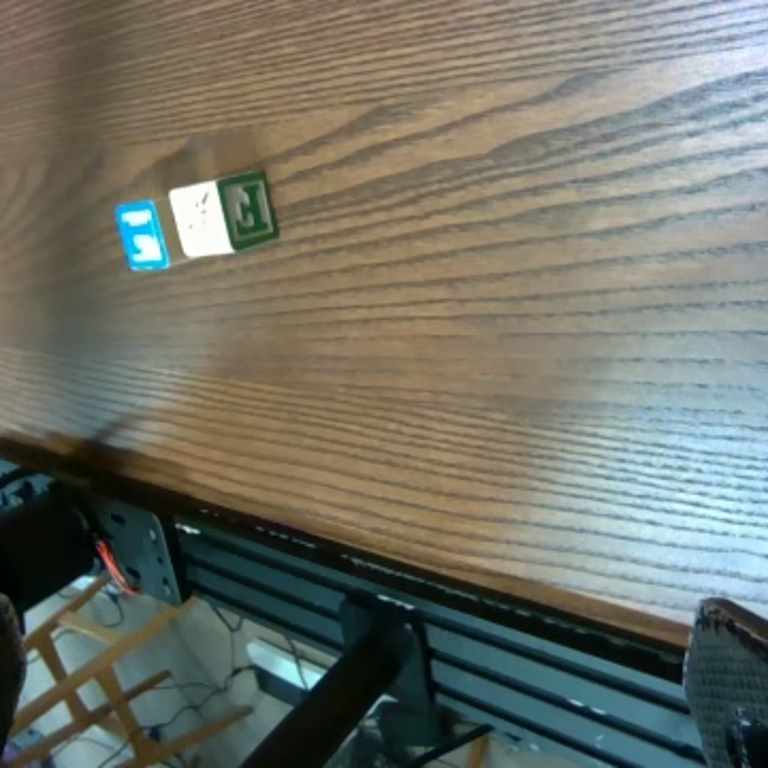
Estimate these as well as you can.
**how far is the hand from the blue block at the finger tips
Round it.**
26 cm

